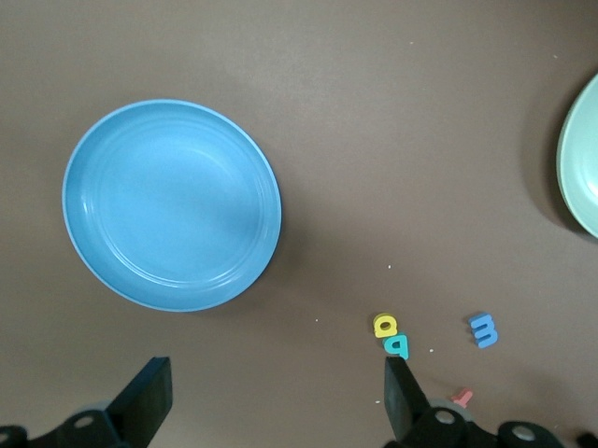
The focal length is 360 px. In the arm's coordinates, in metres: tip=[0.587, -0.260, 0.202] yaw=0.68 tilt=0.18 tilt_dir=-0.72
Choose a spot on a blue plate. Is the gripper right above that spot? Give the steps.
Blue plate: at (113, 262)
Where the gripper would land: (284, 235)
Error right in the image ≈ -0.167 m
Error up in the image ≈ -0.018 m
Image right, in the arm's axes = (cos(yaw), sin(yaw)) = (cos(0.68), sin(0.68)) = (0.778, 0.629)
Image up, in the arm's axes = (-sin(yaw), cos(yaw)) = (-0.629, 0.778)
Move = error right × image right + error up × image up = -0.167 × (0.778, 0.629) + (-0.018) × (-0.629, 0.778) = (-0.119, -0.119) m
Target = tip + move = (0.587, -0.260) + (-0.119, -0.119) = (0.468, -0.379) m
Length of the move = √((-0.119)² + (-0.119)²) = 0.168 m
Lined up (within 0.02 m)? 0.168 ≥ 0.02, so no
